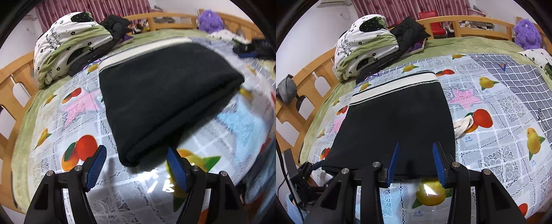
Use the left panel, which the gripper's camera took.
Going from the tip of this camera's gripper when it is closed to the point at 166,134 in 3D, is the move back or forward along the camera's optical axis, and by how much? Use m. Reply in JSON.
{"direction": "back", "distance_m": 0.028}

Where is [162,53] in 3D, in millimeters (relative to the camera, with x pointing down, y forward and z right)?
(-165, 221, 66)

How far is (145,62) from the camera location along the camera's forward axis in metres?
0.21

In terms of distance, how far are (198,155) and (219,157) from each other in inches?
1.22

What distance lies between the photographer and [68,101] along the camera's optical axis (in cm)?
28.5

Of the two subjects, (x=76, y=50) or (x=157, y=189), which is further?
(x=76, y=50)

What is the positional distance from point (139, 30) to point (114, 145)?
2072mm

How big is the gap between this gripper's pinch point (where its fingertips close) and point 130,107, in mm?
52

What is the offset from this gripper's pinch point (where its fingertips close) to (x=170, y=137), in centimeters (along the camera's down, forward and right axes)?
(-1.1, 0.9, 4.8)

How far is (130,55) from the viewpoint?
0.809 feet

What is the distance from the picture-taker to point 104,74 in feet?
0.79

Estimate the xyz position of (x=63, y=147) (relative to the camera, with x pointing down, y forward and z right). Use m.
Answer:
(0.054, 0.165, -0.140)

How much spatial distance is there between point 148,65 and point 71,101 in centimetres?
24.1

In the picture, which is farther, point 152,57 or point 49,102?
point 49,102

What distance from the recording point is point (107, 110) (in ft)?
0.54

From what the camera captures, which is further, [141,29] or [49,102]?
[141,29]

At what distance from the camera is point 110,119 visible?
14.3 centimetres

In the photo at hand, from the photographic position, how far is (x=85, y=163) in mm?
78

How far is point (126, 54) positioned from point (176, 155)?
0.27 metres

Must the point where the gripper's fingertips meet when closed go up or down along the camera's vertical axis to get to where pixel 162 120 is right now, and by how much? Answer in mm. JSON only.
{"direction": "up", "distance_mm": 34}

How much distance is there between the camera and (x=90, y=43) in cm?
46.9

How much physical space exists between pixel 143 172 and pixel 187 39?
1.292 ft

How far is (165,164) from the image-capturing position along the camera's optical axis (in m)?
0.12

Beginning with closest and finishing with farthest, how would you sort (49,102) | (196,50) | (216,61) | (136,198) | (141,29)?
(136,198), (216,61), (196,50), (49,102), (141,29)

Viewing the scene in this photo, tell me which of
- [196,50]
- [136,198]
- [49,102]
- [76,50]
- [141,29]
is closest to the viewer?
[136,198]

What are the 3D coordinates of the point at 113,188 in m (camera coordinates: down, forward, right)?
(0.085, 0.110, -0.028)

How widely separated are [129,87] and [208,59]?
196mm
